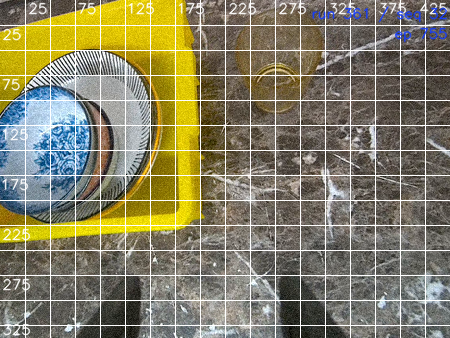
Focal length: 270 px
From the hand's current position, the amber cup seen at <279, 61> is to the right.
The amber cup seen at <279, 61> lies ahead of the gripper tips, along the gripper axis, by 28.5cm.
